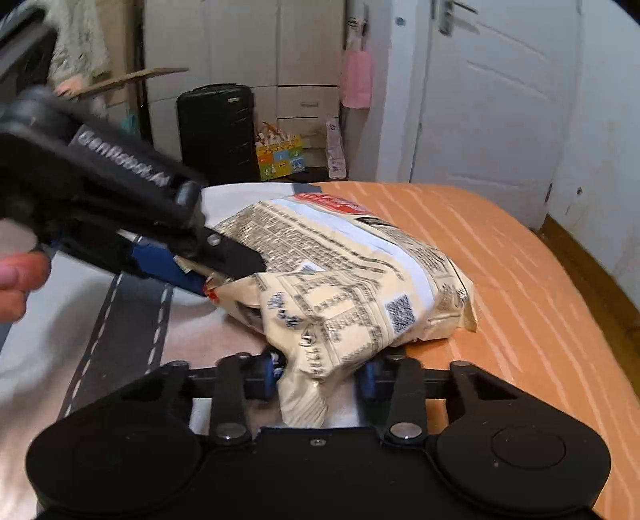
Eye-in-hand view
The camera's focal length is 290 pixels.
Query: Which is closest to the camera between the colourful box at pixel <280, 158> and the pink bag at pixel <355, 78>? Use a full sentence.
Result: Comparing the colourful box at pixel <280, 158> and the pink bag at pixel <355, 78>, the smaller distance from the camera belongs to the pink bag.
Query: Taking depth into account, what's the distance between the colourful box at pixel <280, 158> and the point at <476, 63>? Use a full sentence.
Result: The straight-line distance between the colourful box at pixel <280, 158> and the point at <476, 63> is 103.7 cm.
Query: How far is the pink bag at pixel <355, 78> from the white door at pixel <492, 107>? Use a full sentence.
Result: The real-world distance between the pink bag at pixel <355, 78> and the white door at pixel <492, 107> is approximately 56.5 cm.
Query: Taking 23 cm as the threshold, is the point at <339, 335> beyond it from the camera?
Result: nope
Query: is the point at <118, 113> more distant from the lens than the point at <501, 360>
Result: yep
